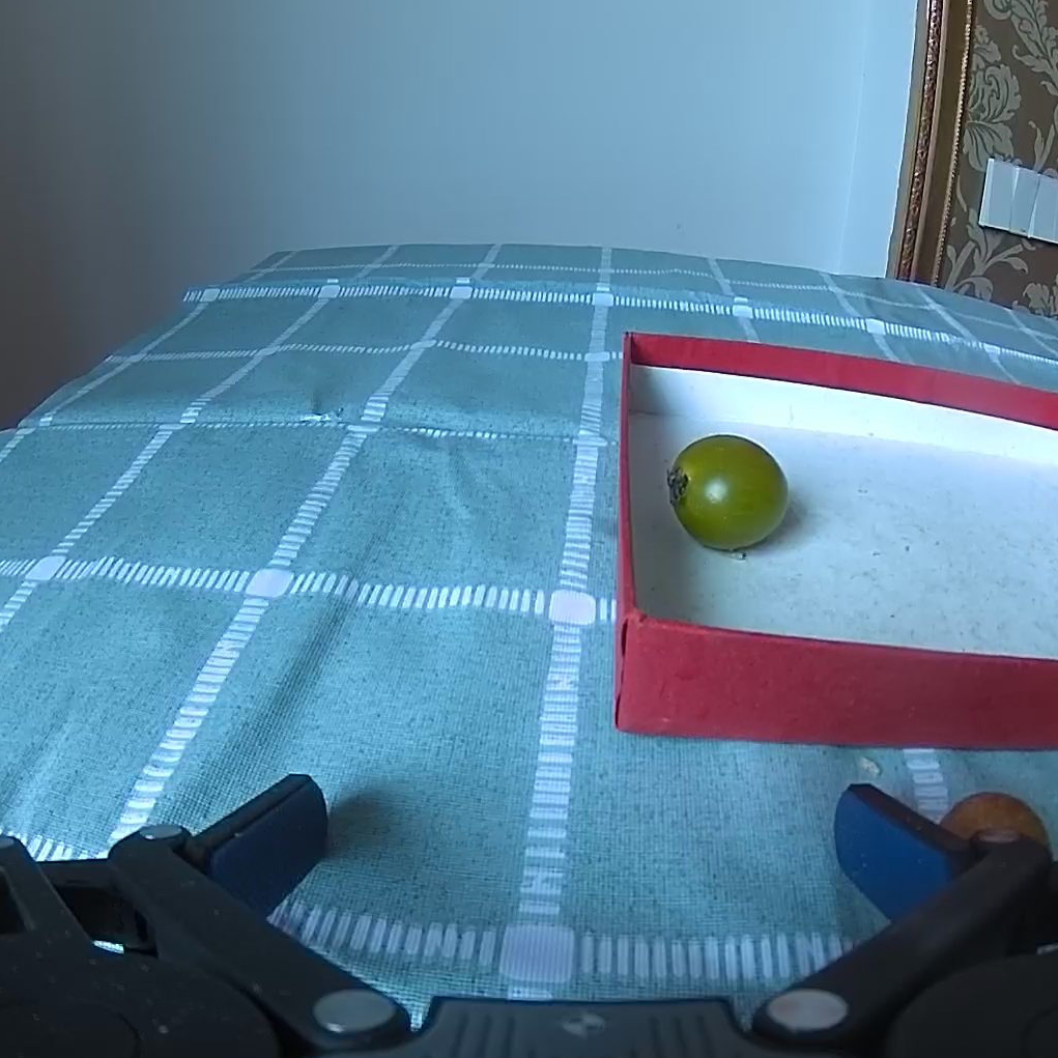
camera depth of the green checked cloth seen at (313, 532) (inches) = 9
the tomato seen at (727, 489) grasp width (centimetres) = 3
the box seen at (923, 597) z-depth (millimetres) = 221
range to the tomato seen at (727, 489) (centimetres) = 22
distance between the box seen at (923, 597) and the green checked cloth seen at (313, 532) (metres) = 0.19
